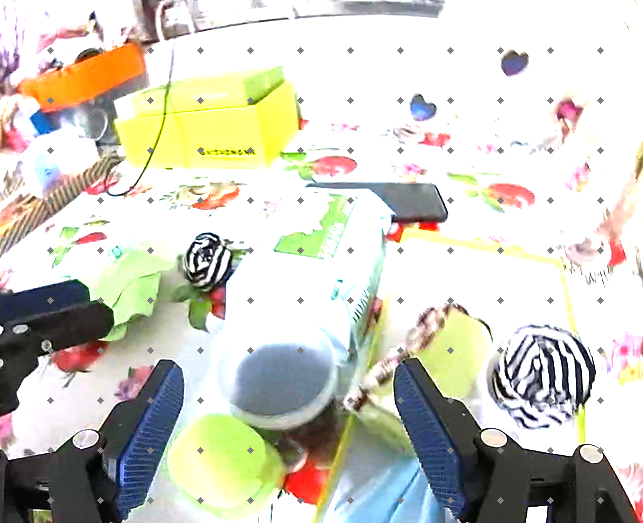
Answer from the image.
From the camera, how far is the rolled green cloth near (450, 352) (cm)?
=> Somewhere near 21.0 cm.
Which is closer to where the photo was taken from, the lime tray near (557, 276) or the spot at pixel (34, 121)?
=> That's the lime tray near (557, 276).
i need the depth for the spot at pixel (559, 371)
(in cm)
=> Roughly 20.2 cm from the viewpoint.
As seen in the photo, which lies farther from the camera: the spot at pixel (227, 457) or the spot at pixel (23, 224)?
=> The spot at pixel (23, 224), by depth.
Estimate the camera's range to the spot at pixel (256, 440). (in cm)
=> 16.3 cm or so.
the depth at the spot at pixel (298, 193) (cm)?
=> The camera is 31.4 cm from the spot at pixel (298, 193).
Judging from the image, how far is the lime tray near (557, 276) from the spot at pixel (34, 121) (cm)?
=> They're about 92.5 cm apart.
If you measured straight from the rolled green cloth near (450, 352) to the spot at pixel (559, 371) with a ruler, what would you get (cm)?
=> About 8.6 cm, straight-line.
